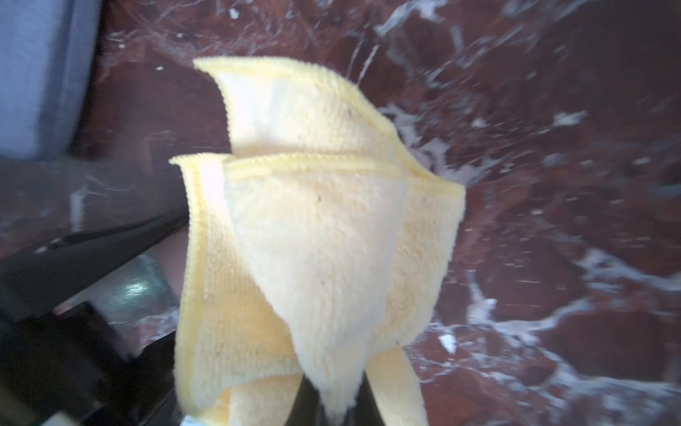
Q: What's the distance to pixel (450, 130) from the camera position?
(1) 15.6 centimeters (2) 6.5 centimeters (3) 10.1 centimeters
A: (1) 15.6 centimeters
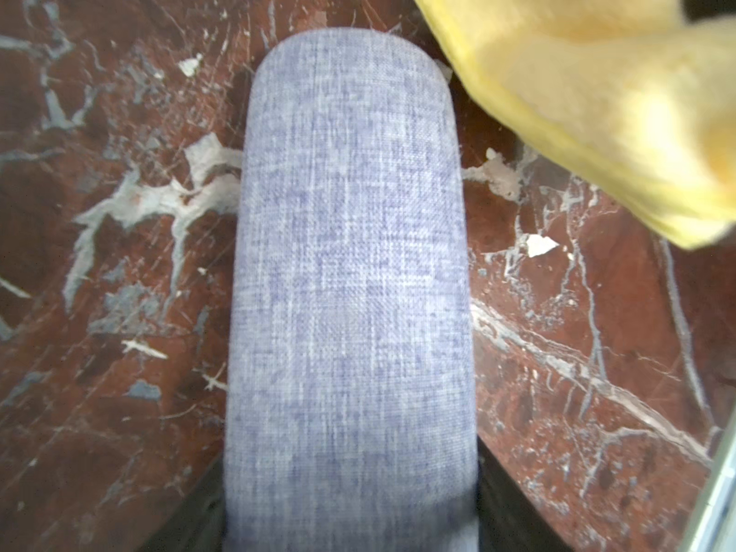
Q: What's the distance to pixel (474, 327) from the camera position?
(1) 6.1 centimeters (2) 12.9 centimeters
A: (2) 12.9 centimeters
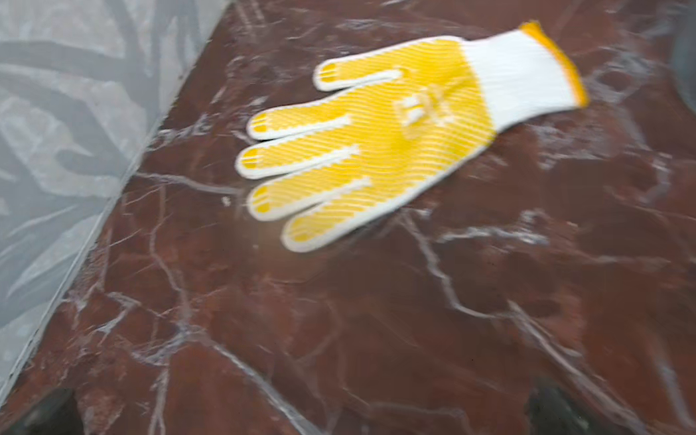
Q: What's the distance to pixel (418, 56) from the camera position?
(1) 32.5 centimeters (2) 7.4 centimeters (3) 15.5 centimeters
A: (1) 32.5 centimeters
